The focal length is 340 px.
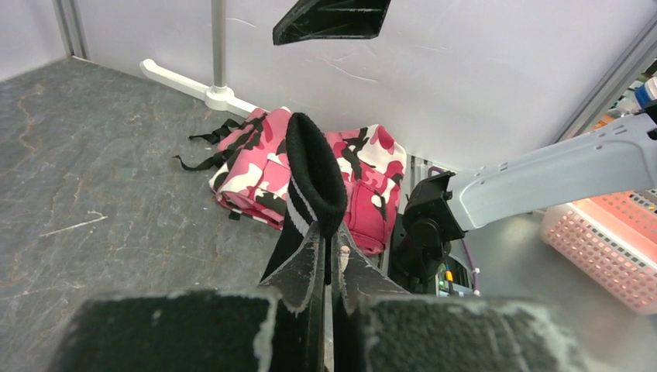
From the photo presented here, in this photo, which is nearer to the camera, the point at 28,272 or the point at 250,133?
the point at 28,272

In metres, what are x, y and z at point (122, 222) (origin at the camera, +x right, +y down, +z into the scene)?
(-0.277, 0.046, 0.436)

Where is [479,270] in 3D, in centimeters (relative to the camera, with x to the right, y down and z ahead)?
(22.5, 12.8, 51.6)

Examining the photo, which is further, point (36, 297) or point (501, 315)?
point (36, 297)

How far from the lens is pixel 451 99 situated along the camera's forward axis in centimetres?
65.1

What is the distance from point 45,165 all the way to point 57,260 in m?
0.175

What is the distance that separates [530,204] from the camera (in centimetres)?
35.8

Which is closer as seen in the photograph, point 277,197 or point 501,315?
point 501,315

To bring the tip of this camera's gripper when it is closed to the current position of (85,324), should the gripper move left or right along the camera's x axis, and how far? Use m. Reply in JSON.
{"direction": "left", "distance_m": 0.022}

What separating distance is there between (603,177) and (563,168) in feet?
0.108

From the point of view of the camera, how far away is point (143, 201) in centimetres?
46.9

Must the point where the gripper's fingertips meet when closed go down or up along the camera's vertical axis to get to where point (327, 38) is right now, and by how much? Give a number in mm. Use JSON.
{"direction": "up", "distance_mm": 130}

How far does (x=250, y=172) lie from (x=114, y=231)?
19.0cm

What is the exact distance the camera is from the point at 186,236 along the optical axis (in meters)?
0.445

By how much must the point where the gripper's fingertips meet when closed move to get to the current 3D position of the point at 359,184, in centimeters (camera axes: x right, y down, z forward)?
(4.3, -2.2, 39.5)

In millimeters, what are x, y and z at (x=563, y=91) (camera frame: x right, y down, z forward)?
(419, -175, 605)

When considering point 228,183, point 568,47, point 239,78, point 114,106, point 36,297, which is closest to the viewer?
point 36,297

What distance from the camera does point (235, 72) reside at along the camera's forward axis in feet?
2.287

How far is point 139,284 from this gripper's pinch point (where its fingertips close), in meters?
0.335

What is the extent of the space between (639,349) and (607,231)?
17.8 centimetres

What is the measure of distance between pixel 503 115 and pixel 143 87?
2.370ft

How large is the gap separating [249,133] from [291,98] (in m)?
0.150

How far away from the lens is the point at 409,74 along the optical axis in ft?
2.085

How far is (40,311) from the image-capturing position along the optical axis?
0.337 m

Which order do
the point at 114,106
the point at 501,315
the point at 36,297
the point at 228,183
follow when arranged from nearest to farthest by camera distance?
the point at 501,315 < the point at 36,297 < the point at 228,183 < the point at 114,106

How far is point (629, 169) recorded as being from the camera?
0.298 m

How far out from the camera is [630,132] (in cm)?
29.2
